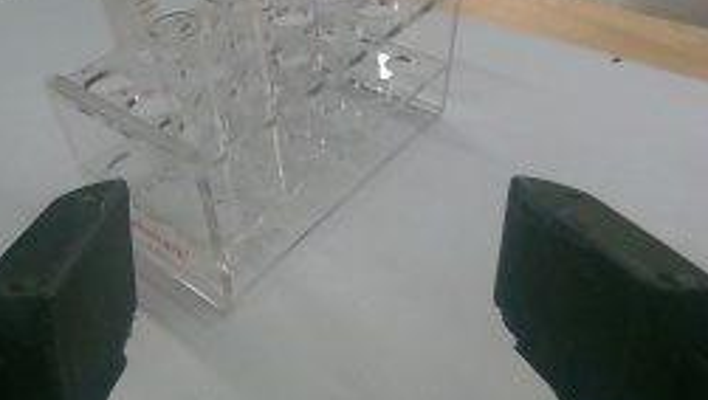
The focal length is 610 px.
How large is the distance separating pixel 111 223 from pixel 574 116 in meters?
0.271

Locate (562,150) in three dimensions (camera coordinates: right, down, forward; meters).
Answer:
(0.094, -0.022, 0.295)

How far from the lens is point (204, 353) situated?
0.688ft

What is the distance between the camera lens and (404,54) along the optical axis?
0.975ft

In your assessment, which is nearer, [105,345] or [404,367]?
[105,345]

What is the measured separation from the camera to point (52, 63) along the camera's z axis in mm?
354

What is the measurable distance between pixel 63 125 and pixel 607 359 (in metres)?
0.201

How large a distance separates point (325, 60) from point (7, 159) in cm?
17.6

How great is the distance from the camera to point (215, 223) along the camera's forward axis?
0.194 m

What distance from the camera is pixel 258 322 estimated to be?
220 mm

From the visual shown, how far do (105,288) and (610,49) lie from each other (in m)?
0.386

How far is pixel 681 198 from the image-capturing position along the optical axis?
0.273 meters

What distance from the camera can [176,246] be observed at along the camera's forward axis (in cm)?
21.6

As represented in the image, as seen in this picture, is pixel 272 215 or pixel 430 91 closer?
pixel 272 215

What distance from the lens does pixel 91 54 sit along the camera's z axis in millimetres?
361

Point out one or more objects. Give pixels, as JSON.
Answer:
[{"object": "clear acrylic rack", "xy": [269, 102]}]

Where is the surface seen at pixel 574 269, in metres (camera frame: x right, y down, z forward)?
(0.030, 0.010, 0.089)

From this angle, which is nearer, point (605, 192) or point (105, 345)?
point (105, 345)
